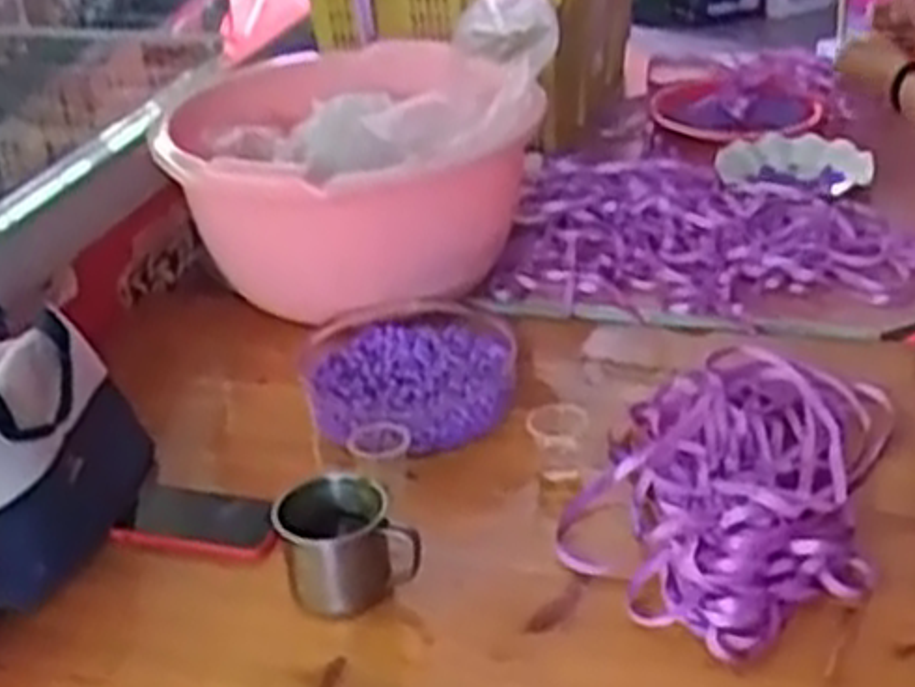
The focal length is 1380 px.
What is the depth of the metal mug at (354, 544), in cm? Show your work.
Endpoints: (274, 532), (419, 532)
True size ≈ 11.1 cm
Size in pixels = 419 - 274 = 145 px
Depth = focal length × true size / size in pixels = 1380 × 11.1 / 145 = 105.6 cm
